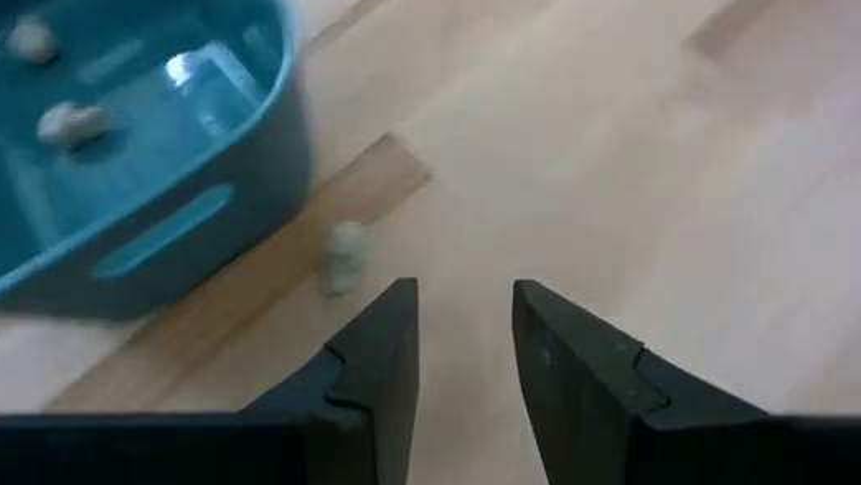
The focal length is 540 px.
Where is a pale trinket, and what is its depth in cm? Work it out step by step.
Location: (342, 248)
Opposite edges: (335, 296), (352, 222)
Span in pixels = √((352 - 335)² + (296 - 222)²) = 76 px
True span ≈ 2.2 cm
Distance from the camera = focal length · true span / span in pixels = 540 · 2.2 / 76 = 15.6 cm
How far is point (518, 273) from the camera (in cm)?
15.4
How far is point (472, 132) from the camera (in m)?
0.173
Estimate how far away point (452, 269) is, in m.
0.155
